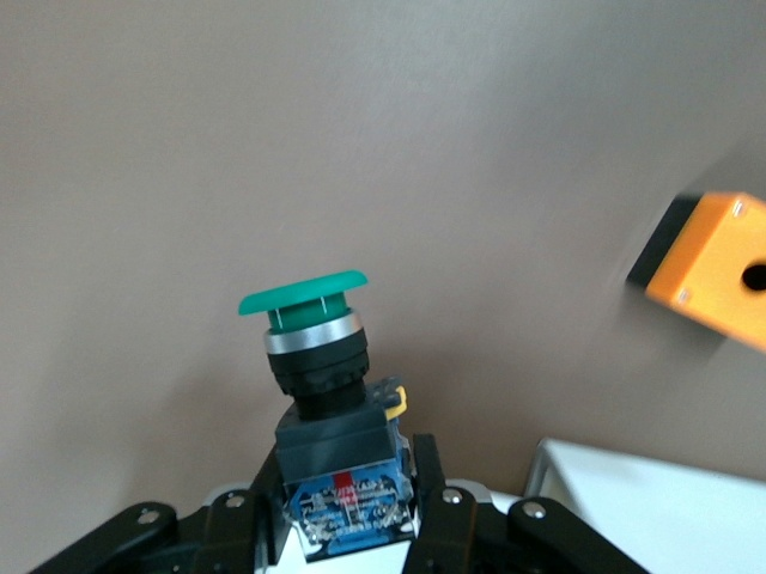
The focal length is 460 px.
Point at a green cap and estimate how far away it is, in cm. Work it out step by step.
Position in the image: (306, 304)
Opposite edges: (299, 282), (310, 326)
Apparent size = sqrt((310 - 299)**2 + (326 - 282)**2) = 45 px
True size ~ 1.3 cm
Distance from the camera = focal length * true size / apparent size = 460 * 1.3 / 45 = 13.3 cm
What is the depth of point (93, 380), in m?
0.370
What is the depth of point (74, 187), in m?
0.340
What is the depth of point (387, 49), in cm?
30.8
